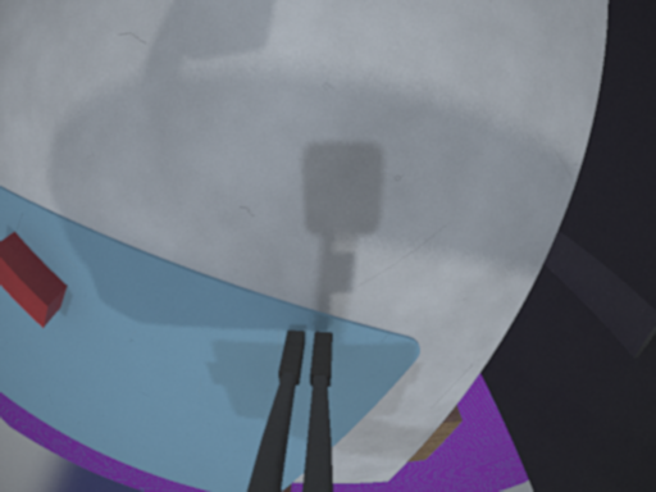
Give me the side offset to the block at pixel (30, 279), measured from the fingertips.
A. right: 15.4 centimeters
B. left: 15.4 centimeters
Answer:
B
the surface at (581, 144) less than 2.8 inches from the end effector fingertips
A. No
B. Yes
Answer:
A
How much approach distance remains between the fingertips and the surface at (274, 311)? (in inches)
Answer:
0.2 inches.
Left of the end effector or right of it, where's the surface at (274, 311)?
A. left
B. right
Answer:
A
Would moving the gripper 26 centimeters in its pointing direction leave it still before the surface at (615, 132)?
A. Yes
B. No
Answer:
B
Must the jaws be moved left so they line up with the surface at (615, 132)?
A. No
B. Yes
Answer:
A
